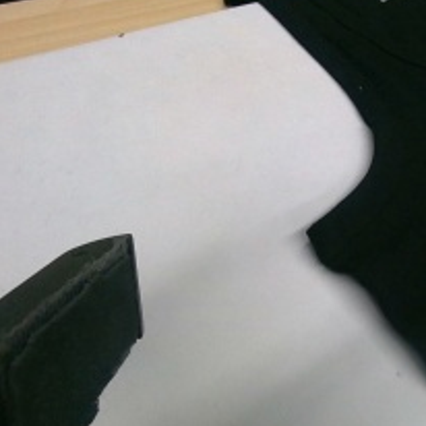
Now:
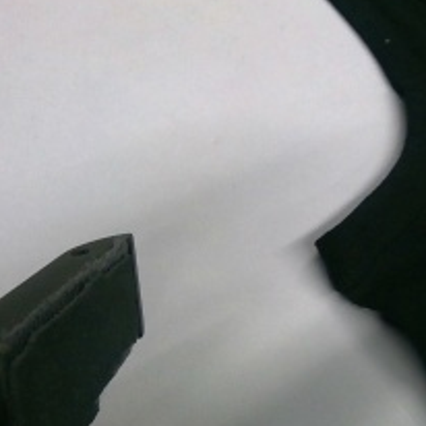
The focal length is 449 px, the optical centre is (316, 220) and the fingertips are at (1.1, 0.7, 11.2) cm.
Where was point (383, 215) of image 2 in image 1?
[354, 213]
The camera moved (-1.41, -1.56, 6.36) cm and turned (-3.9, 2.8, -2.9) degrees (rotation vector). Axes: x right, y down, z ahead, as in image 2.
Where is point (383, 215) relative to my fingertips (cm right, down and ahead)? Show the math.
Same point in image 1: (354, 213)
Lens distortion: small
Corrected for the turn = (354, 213) rotated by (3.9, -2.8, 2.9) degrees = (333, 184)
Shift in x = 333 − 383 = -50 px
Pixels from centre = 333 − 316 = 17 px
Depth = (focal length × move right − pixels from centre × move ahead) / shift = (449 × (-1.41) − 17 × 6.36) / (-50) = (-633.09 − 108.12) / (-50) = -741.21 / (-50) = 14.8 cm
Right of the camera = (x − centre x) × depth / focal length = (383 − 316) × 14.8 / 449 = 2.2 cm
Down from the camera = (y − centre y) × depth / focal length = (215 − 220) × 14.8 / 449 = -0.2 cm
Offset = (right, down, depth) − fingertips = (2.2, -0.2, 14.8) − (1.1, 0.7, 11.2) = (1.1, -0.9, 3.6) cm
If I closed now, would that point be between the fingertips? no
